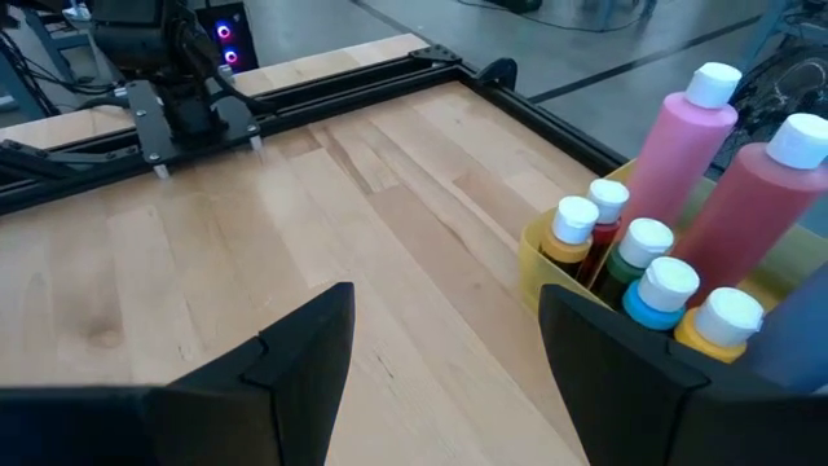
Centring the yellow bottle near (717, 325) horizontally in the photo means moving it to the left.
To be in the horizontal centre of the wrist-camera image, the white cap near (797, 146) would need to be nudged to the left.
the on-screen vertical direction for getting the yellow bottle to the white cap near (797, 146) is up
